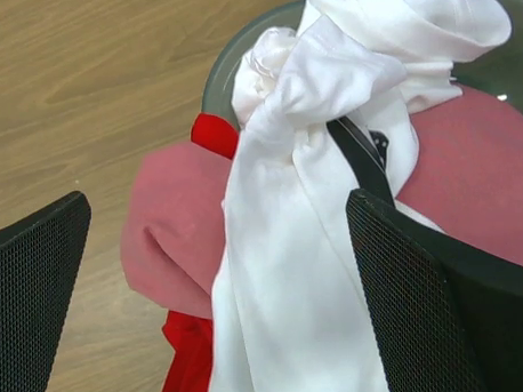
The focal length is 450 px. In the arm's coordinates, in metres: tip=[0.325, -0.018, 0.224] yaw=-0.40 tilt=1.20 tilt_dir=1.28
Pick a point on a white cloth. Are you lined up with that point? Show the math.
White cloth: pixel (287, 348)
Going straight down, the gripper lands at: (259, 227)
Offset right in the image ≈ 0.009 m
Offset up in the image ≈ -0.054 m
Image right, in the arm's axes = (cos(yaw), sin(yaw)) = (cos(-0.40), sin(-0.40)) = (0.921, -0.389)
Image up, in the arm's axes = (-sin(yaw), cos(yaw)) = (0.389, 0.921)
Move = offset right * image right + offset up * image up = 0.009 * (0.921, -0.389) + (-0.054) * (0.389, 0.921) = (-0.013, -0.053) m
New position = tip + move = (0.325, -0.018) + (-0.013, -0.053) = (0.312, -0.071) m
Length of the move = sqrt((-0.013)^2 + (-0.053)^2) = 0.055 m
Lined up (within 0.02 m)? 0.055 >= 0.02, so no
